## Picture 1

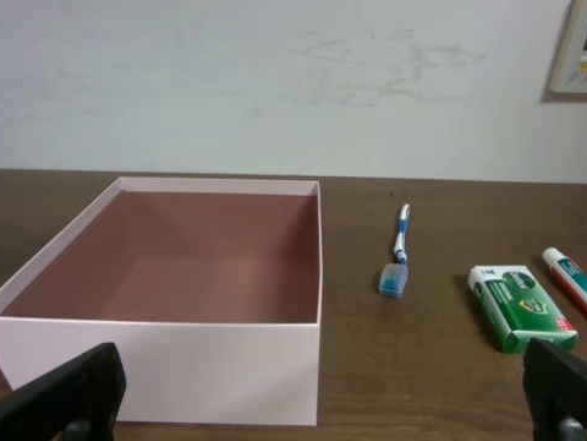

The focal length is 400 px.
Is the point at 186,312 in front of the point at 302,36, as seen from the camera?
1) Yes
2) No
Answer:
1
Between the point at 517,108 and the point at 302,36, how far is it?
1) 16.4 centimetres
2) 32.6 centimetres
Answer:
2
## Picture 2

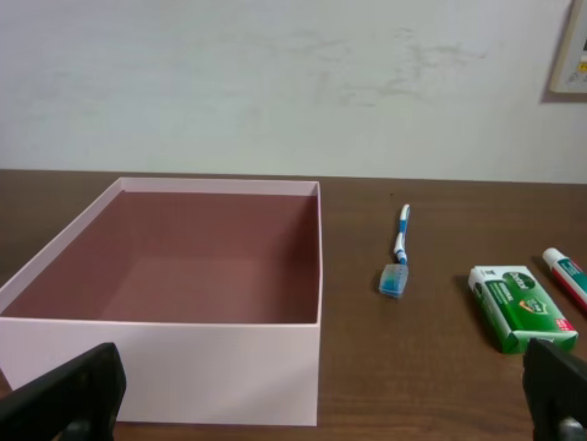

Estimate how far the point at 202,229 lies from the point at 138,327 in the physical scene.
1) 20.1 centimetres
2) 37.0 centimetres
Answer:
1
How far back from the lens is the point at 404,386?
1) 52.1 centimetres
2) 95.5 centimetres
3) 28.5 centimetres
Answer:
3
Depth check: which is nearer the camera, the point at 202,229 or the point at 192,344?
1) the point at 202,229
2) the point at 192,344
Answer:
2
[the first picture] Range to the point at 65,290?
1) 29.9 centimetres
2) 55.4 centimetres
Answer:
1
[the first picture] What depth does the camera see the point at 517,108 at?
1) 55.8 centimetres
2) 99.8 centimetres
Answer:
1
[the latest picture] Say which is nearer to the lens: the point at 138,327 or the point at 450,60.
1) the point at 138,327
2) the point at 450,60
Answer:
1
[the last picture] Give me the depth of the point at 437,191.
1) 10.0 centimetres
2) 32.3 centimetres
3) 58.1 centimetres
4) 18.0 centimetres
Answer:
3
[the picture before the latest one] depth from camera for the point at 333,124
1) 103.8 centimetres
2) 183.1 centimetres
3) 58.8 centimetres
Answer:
3
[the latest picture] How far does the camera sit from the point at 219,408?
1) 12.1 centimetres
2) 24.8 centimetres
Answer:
2
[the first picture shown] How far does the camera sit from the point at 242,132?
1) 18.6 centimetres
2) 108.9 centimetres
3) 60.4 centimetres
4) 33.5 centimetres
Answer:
3
